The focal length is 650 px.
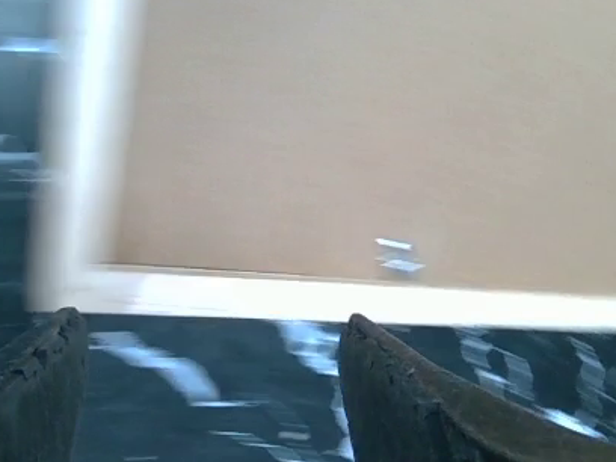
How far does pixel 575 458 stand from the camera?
71 mm

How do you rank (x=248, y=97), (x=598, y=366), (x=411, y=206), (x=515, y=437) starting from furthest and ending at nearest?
1. (x=598, y=366)
2. (x=411, y=206)
3. (x=248, y=97)
4. (x=515, y=437)

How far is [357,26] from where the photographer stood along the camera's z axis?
236mm

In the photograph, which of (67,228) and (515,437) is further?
(67,228)

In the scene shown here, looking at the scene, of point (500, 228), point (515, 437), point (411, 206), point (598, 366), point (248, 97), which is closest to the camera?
point (515, 437)

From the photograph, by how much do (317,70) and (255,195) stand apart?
0.049 meters

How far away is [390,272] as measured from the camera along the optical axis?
263mm

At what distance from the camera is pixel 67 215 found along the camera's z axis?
20.9cm

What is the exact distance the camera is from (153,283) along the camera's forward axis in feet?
0.727

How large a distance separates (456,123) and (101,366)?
162mm

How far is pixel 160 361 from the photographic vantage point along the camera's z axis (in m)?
0.235

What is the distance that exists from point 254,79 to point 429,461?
16.3 cm

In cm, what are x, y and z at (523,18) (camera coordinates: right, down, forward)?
(8.2, -8.2, 26.6)

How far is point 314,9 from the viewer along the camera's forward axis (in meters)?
0.229

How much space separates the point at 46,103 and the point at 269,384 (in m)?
0.135

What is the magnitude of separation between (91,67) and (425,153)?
0.418 feet

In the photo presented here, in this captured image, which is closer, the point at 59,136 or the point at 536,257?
the point at 59,136

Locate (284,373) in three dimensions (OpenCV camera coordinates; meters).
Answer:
(-0.010, 0.057, 0.260)

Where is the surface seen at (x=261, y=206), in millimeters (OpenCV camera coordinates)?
(-17, -9, 235)

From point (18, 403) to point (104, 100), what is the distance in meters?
0.133

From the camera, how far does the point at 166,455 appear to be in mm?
243

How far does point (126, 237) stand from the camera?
21.9 centimetres

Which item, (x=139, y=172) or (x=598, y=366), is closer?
(x=139, y=172)
